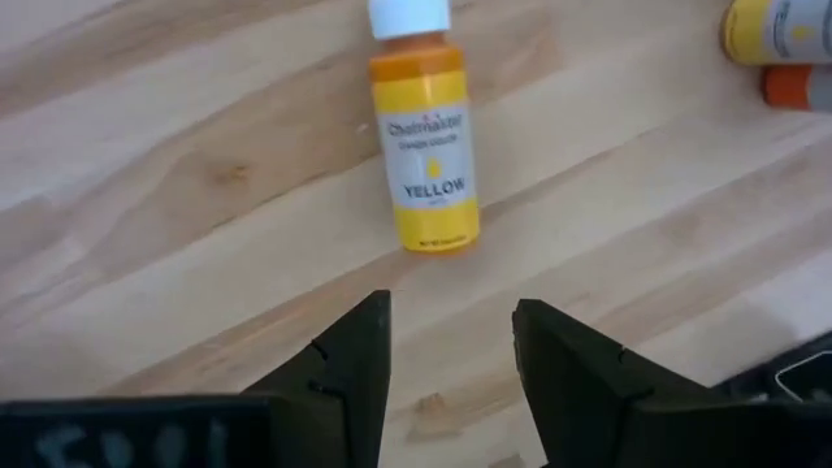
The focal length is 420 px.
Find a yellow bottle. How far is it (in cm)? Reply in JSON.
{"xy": [424, 155], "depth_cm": 14.7}
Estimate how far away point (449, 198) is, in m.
0.154
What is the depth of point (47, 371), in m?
0.189
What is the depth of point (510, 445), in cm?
26.2
